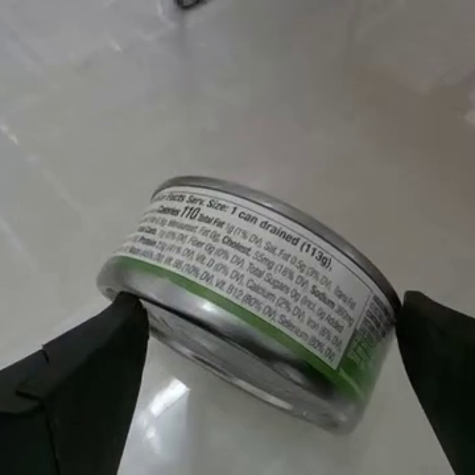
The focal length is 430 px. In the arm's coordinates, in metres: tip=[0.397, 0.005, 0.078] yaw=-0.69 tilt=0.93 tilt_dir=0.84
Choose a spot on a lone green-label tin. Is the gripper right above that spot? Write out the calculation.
Lone green-label tin: at (248, 293)
Spot straight below the gripper: (271, 316)
Error right in the image ≈ -0.007 m
Error up in the image ≈ -0.004 m
Image right, in the arm's axes = (cos(yaw), sin(yaw)) = (cos(-0.69), sin(-0.69)) = (0.771, -0.637)
Image up, in the arm's axes = (-sin(yaw), cos(yaw)) = (0.637, 0.771)
Move = error right × image right + error up × image up = -0.007 × (0.771, -0.637) + (-0.004) × (0.637, 0.771) = (-0.008, 0.001) m
New position = tip + move = (0.397, 0.005) + (-0.008, 0.001) = (0.389, 0.006) m
Distance to move = √((-0.008)² + 0.001²) = 0.008 m
Lined up (within 0.02 m)? 0.008 < 0.02, so yes
